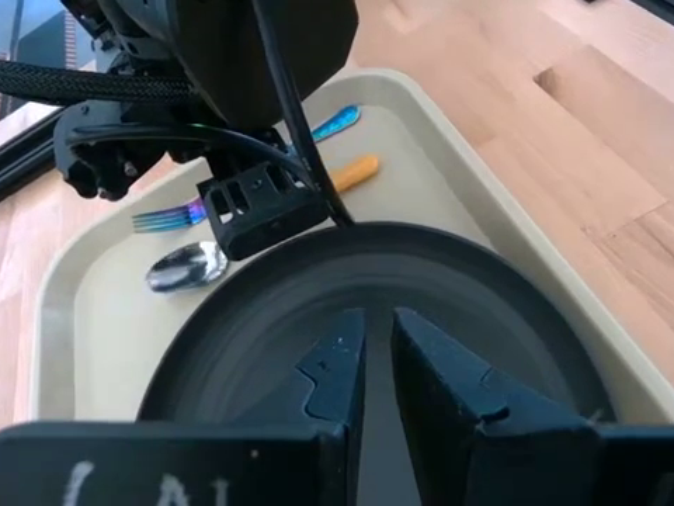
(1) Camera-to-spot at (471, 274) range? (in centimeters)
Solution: 23.9 cm
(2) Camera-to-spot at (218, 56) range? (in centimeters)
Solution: 13.3 cm
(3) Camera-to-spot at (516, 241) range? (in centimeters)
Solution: 25.9 cm
